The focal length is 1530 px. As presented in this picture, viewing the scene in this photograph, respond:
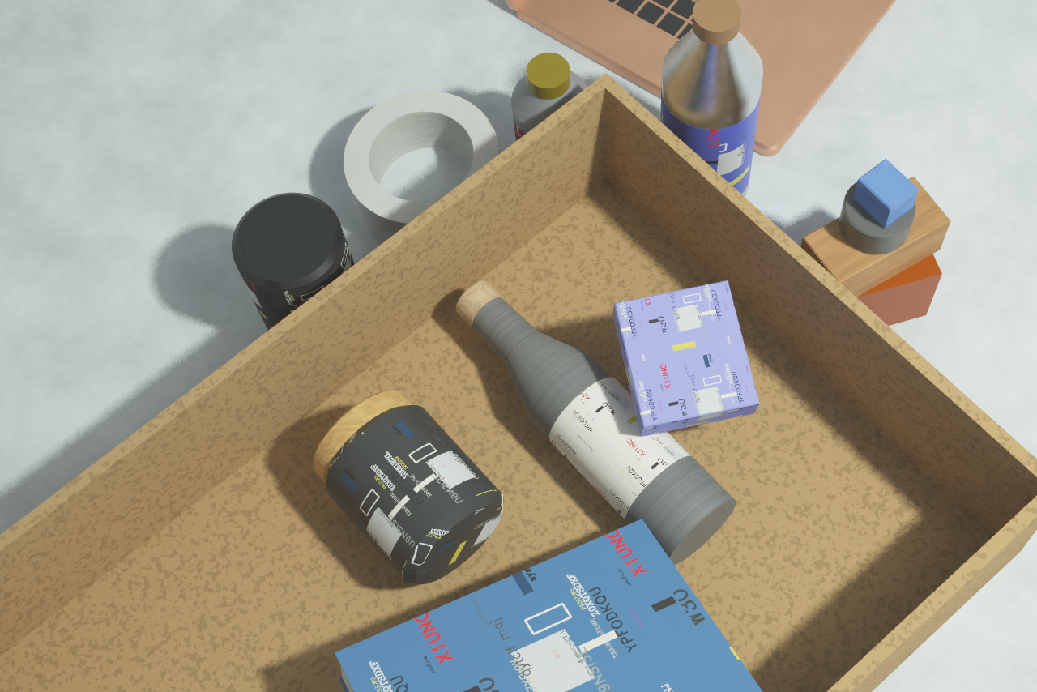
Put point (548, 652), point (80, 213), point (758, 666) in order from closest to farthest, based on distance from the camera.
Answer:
point (548, 652) < point (758, 666) < point (80, 213)

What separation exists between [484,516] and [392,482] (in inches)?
2.50

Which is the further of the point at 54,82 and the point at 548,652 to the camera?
the point at 54,82

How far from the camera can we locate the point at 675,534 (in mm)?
955

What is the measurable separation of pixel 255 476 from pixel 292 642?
120mm

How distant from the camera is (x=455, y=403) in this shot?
1062 millimetres

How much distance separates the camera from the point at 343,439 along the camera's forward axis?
972 mm

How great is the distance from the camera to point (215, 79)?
1199mm

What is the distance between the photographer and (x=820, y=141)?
113.7cm

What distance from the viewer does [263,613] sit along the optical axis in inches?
39.61

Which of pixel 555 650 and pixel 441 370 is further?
pixel 441 370

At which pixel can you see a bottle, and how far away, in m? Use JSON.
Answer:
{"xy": [714, 91], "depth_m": 0.979}

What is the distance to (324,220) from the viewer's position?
100.8cm

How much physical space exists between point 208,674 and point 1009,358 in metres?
0.580

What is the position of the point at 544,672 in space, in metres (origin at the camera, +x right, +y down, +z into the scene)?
(0.015, 0.192, 0.895)

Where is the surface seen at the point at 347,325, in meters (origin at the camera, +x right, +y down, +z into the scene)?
(-0.114, -0.014, 1.012)

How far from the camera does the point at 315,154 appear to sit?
1162 mm

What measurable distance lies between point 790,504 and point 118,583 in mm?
452
